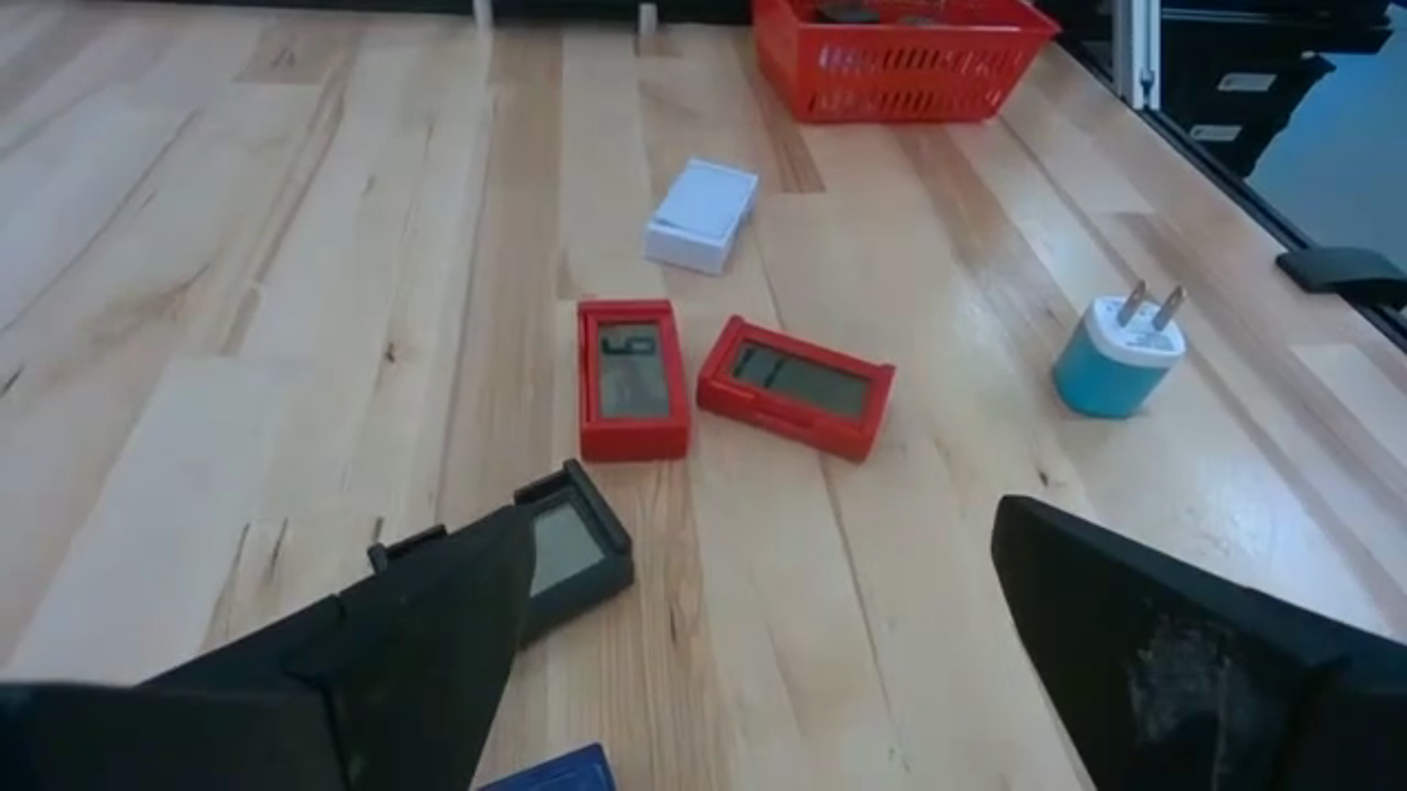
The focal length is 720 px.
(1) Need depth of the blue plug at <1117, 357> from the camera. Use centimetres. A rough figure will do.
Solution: 24cm
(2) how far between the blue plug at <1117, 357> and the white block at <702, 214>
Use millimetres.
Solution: 169mm
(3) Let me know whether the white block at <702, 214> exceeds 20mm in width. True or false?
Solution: true
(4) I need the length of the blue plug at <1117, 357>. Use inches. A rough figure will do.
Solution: 2in
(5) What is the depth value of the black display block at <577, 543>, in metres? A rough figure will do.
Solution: 0.20m
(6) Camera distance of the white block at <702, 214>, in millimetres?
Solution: 305mm
